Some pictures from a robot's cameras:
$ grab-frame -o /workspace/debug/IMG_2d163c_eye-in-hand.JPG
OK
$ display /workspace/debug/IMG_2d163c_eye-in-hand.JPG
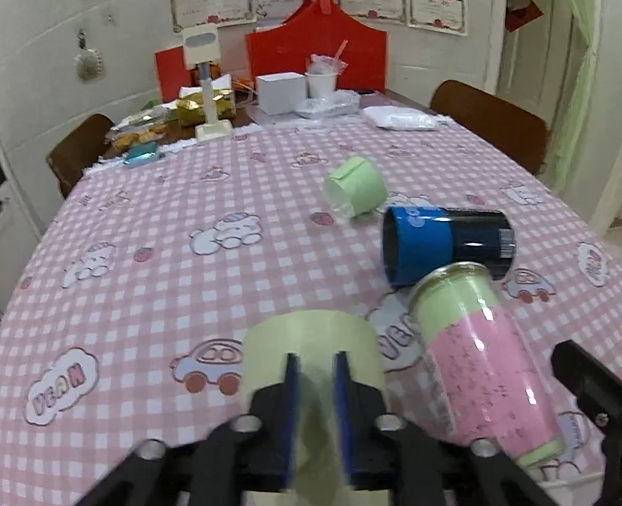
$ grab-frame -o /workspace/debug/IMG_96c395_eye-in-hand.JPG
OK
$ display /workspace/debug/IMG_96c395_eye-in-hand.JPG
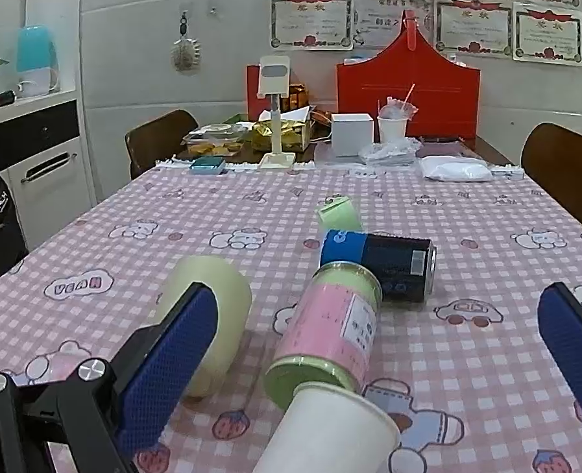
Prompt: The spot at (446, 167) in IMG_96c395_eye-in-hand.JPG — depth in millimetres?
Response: roughly 736 mm

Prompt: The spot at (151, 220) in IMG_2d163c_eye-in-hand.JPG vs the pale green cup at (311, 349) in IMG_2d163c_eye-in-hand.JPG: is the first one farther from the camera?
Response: yes

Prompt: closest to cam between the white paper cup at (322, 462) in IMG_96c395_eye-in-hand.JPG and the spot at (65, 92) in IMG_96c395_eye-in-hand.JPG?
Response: the white paper cup at (322, 462) in IMG_96c395_eye-in-hand.JPG

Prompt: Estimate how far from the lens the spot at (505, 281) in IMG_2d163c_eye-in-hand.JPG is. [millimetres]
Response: roughly 265 mm

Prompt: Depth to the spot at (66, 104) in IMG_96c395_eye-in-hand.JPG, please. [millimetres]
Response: roughly 1366 mm

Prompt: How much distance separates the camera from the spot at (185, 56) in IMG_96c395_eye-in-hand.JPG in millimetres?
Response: roughly 1297 mm

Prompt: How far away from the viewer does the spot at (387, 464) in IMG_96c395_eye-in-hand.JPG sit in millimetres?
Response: roughly 238 mm

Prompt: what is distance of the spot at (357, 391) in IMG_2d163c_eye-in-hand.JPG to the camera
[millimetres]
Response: roughly 89 mm

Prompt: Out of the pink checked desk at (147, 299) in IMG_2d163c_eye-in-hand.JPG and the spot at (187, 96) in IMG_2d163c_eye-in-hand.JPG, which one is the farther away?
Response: the spot at (187, 96) in IMG_2d163c_eye-in-hand.JPG

